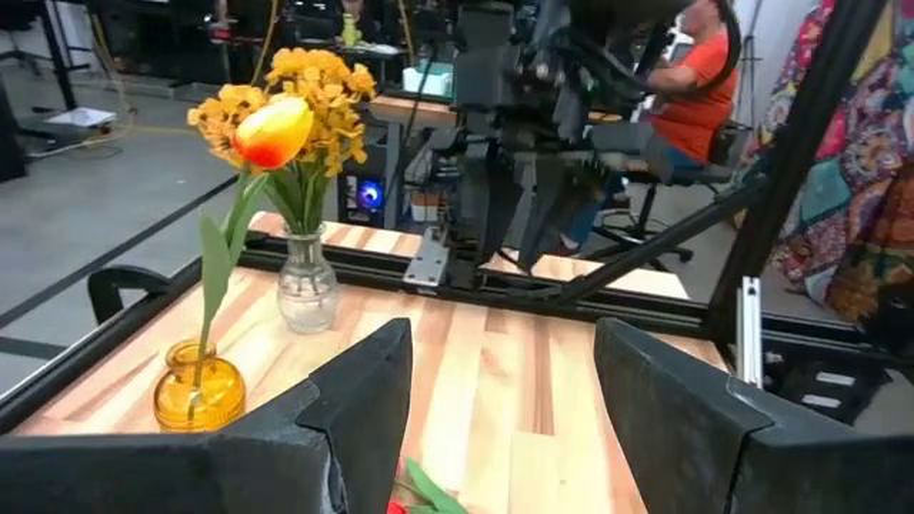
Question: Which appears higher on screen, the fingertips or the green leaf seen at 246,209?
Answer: the green leaf seen at 246,209

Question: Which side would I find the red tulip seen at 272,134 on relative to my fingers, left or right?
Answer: left

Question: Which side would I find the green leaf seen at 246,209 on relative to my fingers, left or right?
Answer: left

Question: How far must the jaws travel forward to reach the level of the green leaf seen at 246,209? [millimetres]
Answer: 197

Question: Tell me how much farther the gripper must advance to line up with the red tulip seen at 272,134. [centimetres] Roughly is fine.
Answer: 17

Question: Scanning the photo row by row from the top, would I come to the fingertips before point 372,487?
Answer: yes

